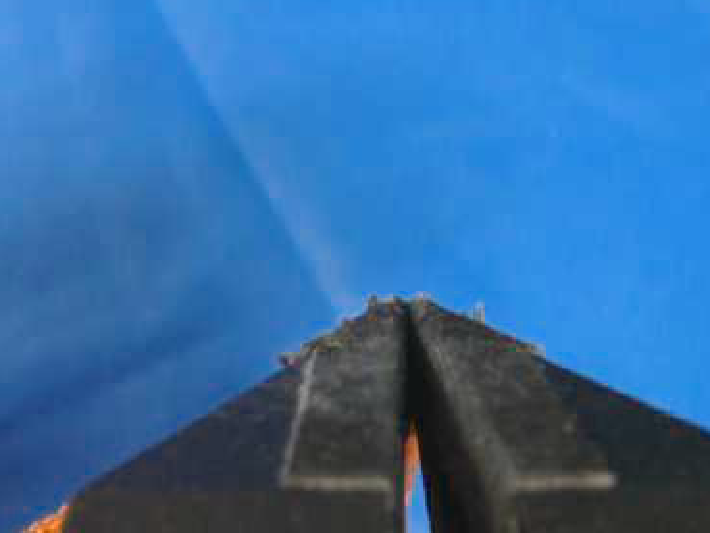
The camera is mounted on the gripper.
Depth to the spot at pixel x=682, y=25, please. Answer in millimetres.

401 millimetres

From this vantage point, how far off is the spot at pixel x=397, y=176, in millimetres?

371 millimetres

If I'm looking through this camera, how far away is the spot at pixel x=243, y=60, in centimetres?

37.7 centimetres

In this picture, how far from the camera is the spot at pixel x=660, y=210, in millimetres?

378 millimetres

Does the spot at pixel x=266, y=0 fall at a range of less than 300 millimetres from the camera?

no

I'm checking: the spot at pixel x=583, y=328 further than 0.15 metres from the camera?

yes

